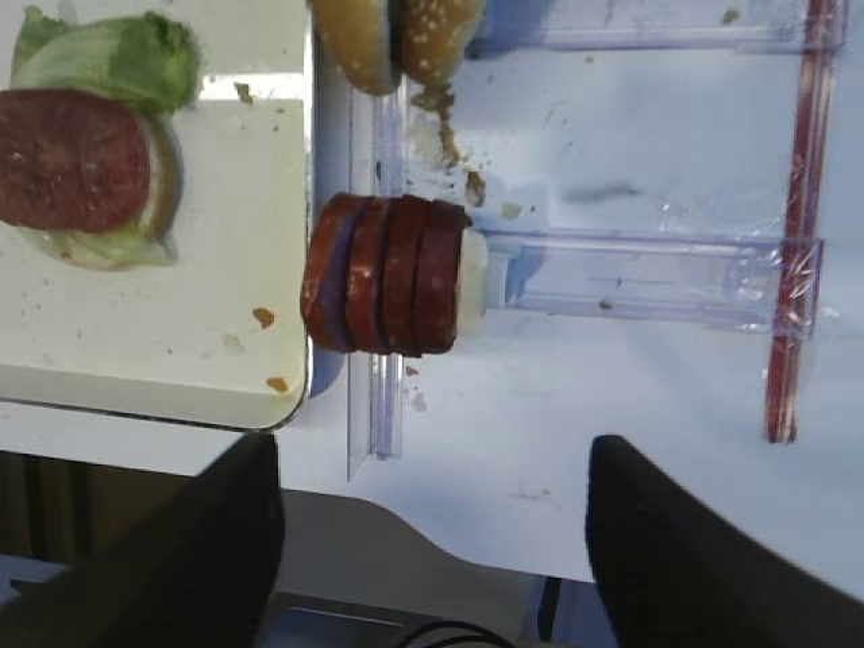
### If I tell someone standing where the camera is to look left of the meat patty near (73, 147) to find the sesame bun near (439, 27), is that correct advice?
no

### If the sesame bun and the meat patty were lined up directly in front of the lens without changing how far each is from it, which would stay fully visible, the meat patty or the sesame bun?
the sesame bun

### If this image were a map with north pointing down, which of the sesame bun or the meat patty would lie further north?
the meat patty

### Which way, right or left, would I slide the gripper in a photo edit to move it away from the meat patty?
right

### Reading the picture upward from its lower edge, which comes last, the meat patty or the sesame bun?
the sesame bun

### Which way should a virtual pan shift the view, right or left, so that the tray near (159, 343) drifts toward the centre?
left

